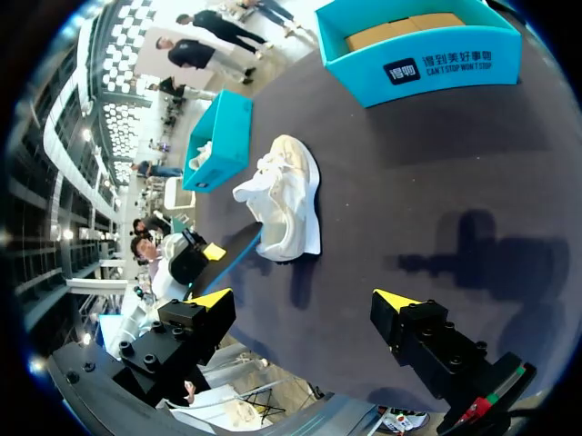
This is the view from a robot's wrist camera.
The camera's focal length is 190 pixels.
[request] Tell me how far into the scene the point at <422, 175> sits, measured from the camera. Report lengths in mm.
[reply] 261 millimeters
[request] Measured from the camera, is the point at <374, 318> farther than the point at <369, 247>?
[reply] no
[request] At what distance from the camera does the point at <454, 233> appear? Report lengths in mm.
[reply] 225 millimeters
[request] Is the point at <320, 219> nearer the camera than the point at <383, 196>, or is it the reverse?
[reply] the point at <383, 196>
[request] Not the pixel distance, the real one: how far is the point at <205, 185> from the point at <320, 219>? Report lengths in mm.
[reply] 579 millimeters
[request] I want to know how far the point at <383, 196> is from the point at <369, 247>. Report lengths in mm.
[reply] 92 millimeters
